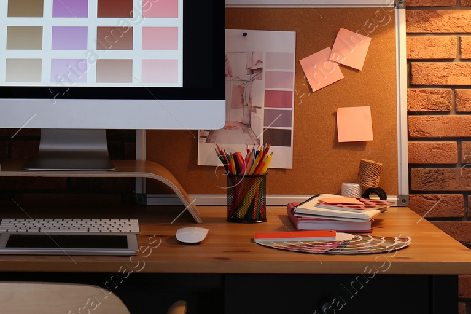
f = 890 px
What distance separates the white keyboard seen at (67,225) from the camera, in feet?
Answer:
5.8 feet
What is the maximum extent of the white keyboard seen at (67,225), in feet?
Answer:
0.9 feet
